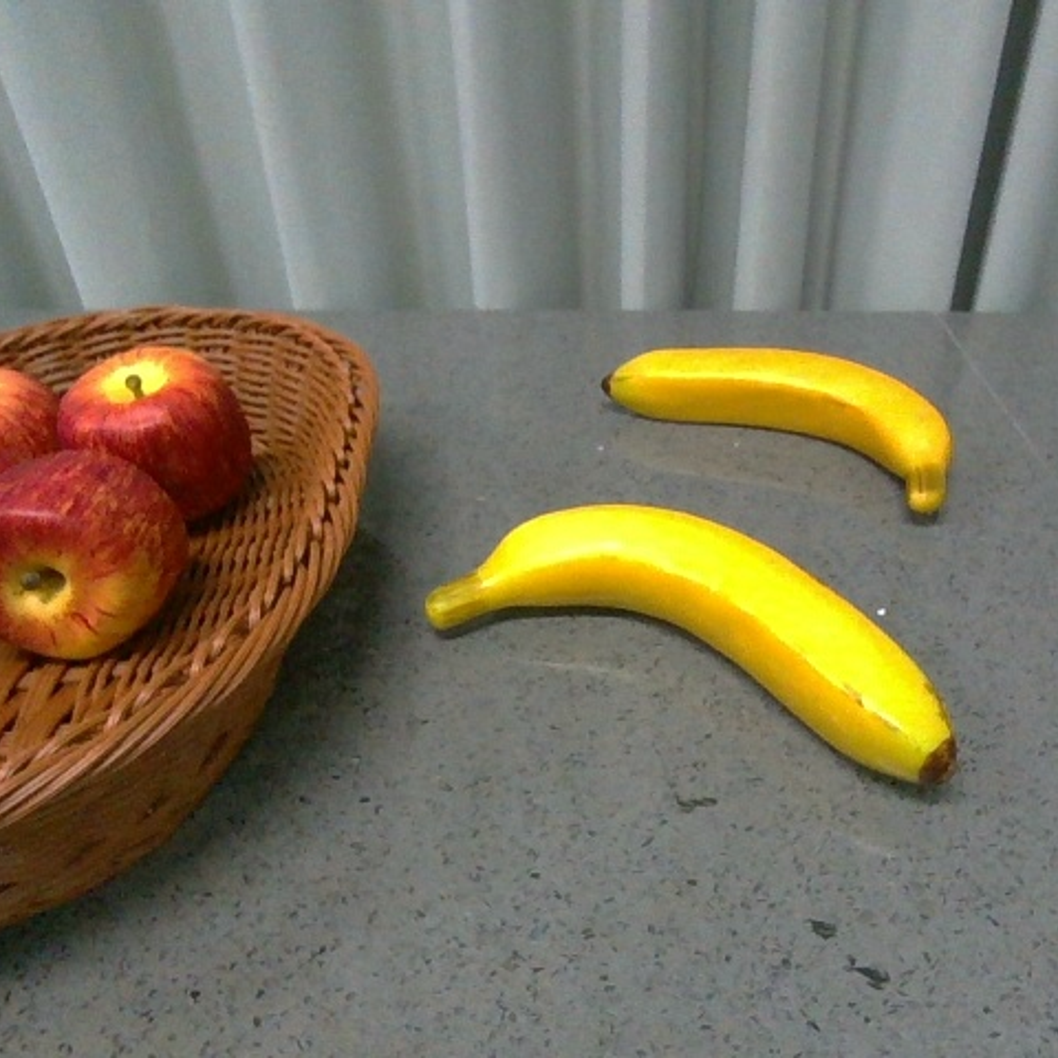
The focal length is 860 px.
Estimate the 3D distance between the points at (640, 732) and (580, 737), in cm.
2.1
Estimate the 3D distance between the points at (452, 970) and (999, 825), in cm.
16.9
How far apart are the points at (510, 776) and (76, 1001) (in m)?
0.128
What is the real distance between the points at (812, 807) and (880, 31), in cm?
52.0
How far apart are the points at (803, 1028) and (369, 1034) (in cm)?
10.9
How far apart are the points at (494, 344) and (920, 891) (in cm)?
43.9
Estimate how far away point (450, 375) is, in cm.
54.0
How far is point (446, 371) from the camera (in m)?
0.546
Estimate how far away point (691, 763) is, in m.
0.286
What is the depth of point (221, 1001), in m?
0.222
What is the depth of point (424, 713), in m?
0.307
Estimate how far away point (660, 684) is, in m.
0.315
